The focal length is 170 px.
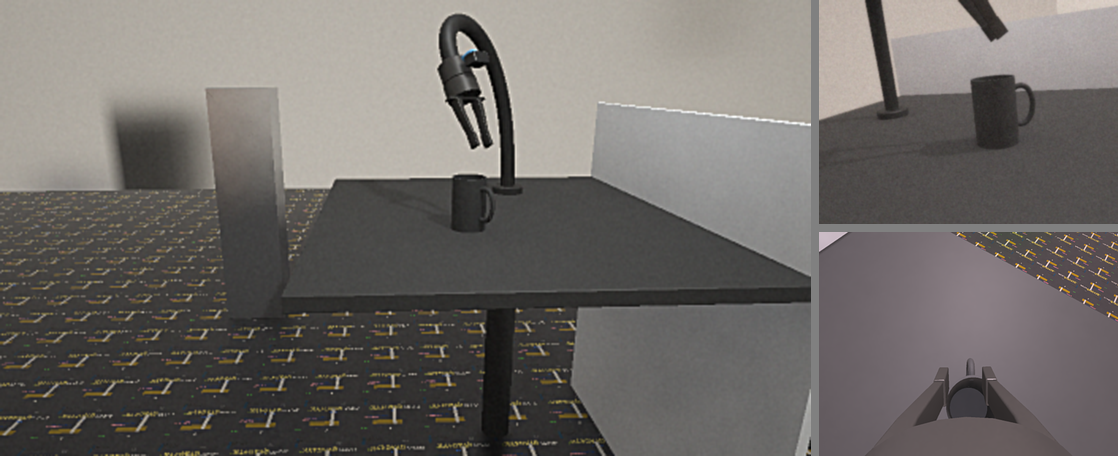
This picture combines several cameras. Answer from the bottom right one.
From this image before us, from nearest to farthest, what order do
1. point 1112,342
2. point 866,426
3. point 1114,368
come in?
point 866,426 → point 1114,368 → point 1112,342

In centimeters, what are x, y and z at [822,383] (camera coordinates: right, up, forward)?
(-27.2, -7.4, 32.1)

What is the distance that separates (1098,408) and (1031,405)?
0.133m

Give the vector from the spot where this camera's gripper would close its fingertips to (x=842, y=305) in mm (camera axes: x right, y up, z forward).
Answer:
(-277, 117, 222)

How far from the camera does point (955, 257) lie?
45.4 centimetres

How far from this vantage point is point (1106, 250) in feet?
5.487

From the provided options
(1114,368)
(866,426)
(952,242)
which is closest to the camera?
(866,426)

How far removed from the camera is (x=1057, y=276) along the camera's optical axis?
4.964 ft

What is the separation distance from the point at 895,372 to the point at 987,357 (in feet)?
0.613

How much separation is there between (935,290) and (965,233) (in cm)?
154.3

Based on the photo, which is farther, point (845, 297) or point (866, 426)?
point (845, 297)

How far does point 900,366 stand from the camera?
1.117 feet

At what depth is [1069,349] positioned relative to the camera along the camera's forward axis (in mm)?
376

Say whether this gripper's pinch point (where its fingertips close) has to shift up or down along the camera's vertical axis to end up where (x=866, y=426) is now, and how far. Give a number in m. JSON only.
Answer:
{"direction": "down", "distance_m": 0.113}

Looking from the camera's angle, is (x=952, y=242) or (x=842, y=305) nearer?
(x=842, y=305)

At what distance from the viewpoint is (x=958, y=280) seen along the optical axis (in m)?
0.427

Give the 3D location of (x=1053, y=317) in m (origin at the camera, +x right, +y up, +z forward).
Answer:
(0.201, 0.062, 0.403)

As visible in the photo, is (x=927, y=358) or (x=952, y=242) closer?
(x=927, y=358)

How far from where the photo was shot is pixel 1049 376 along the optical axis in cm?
35.1

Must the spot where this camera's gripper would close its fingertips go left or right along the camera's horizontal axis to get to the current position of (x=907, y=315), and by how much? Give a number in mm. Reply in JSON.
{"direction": "left", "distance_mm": 133}

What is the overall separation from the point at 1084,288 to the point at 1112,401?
1.479m

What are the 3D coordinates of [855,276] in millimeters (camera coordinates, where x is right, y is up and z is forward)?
(-273, 163, 413)

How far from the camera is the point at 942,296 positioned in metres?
0.406

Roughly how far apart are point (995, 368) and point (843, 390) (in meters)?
0.292

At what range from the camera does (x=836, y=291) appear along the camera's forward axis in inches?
15.54

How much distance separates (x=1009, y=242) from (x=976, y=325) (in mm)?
1596

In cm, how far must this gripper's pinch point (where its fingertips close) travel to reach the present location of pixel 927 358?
20.6
